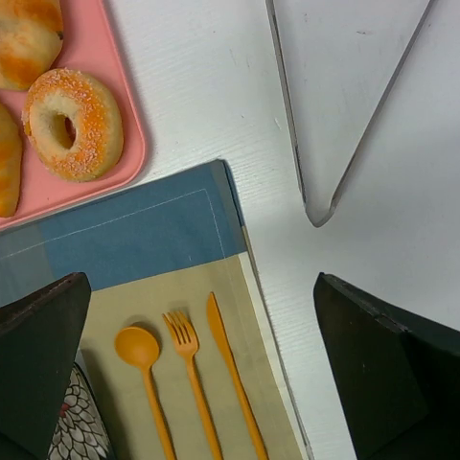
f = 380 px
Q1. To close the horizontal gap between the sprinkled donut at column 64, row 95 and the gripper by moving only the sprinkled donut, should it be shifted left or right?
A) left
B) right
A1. B

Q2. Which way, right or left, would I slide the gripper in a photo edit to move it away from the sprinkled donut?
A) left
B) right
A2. B

